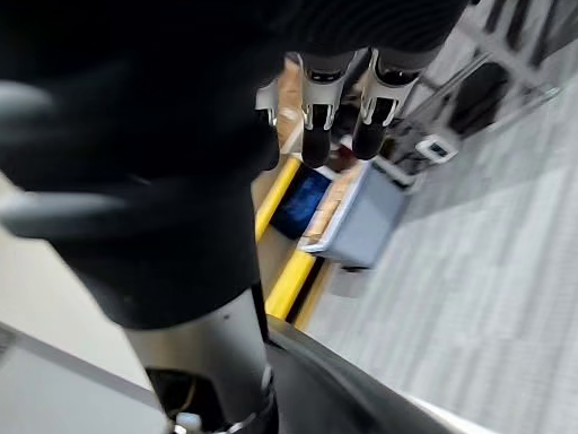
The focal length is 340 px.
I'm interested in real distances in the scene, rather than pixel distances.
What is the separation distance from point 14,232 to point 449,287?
103.4 centimetres

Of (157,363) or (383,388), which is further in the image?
(383,388)

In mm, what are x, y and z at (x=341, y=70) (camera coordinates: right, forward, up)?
(20, 129, 55)

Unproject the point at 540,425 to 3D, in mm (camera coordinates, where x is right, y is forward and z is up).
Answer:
(442, 587, -367)

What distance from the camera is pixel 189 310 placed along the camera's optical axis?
60 mm

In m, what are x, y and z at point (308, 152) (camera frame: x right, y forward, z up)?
(0.010, 0.181, 0.034)

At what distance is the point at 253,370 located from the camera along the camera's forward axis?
0.239 feet

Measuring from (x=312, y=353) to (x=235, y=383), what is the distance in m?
0.029

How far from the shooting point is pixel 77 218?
4.8cm

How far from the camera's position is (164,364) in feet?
0.212

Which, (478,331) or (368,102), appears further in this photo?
(478,331)

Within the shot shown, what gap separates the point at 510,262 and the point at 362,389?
2.993 ft

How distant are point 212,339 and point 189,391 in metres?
0.014

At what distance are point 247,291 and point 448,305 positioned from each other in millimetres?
989

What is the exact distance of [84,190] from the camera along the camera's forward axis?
48mm

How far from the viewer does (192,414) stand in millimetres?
71

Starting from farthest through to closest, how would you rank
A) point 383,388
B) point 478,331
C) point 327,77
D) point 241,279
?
point 478,331, point 327,77, point 383,388, point 241,279

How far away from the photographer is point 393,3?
5.3cm

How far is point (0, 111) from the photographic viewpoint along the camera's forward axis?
4.0 centimetres

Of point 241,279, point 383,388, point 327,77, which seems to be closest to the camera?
point 241,279

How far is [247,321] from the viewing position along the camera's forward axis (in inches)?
2.67
